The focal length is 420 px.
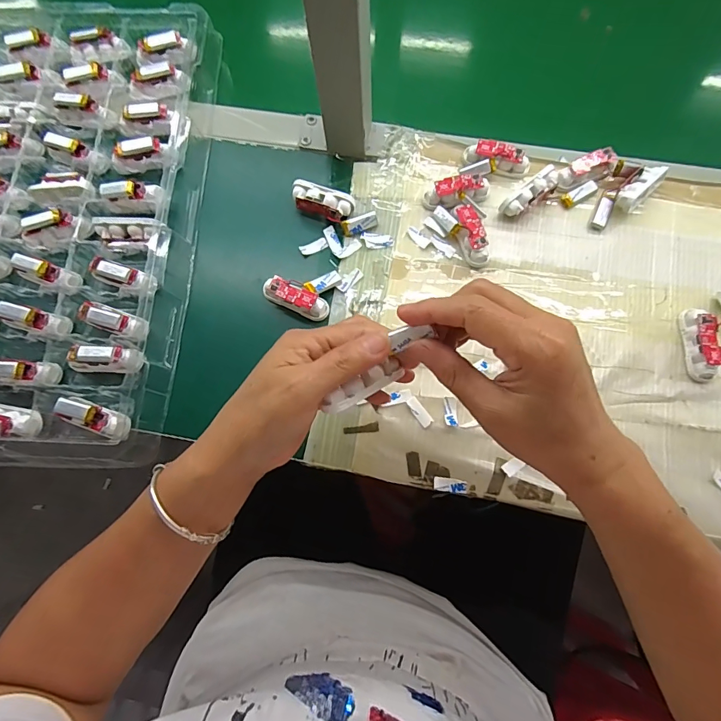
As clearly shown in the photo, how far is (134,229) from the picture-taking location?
0.385 meters

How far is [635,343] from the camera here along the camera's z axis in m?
0.363

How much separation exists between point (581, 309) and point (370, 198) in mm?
221

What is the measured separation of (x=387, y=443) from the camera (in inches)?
13.76

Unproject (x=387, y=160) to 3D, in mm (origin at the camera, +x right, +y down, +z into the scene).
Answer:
(27, -199, 414)

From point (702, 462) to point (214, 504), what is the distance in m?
0.373

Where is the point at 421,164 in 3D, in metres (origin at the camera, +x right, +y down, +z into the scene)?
(0.061, -0.194, 0.411)

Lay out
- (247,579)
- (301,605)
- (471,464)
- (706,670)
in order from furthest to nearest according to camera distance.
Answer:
1. (247,579)
2. (301,605)
3. (471,464)
4. (706,670)

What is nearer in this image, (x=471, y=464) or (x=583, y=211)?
(x=471, y=464)

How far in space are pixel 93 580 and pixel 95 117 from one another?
0.421 metres

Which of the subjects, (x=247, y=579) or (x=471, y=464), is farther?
(x=247, y=579)

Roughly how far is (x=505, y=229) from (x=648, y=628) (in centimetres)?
31.9

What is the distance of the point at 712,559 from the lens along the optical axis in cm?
22.7

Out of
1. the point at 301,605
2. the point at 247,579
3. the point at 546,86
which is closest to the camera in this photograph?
the point at 301,605

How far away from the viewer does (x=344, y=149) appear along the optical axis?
414mm

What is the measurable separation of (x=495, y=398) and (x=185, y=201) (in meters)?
0.348

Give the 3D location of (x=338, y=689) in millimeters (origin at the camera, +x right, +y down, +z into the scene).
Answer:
(-14, 210, 272)

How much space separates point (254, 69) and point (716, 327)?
3.960ft

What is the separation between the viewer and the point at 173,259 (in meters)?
0.373

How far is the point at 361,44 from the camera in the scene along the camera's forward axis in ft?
1.051

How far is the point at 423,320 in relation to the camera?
23.9 centimetres

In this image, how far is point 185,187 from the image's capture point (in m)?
0.411

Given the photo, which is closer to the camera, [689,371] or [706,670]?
[706,670]
